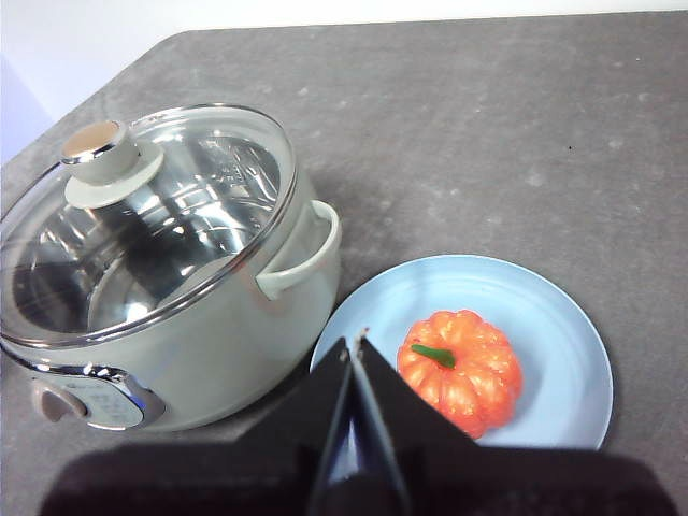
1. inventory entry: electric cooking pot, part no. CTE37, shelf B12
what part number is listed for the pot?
CTE37
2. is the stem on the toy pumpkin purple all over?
no, the pumpkin's stem is green.
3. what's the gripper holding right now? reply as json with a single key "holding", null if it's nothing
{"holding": null}
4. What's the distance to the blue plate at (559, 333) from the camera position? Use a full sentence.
The camera is separated from the blue plate at (559, 333) by 34.7 centimeters.
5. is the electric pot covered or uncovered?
it's covered, with a clear lid sitting on top.
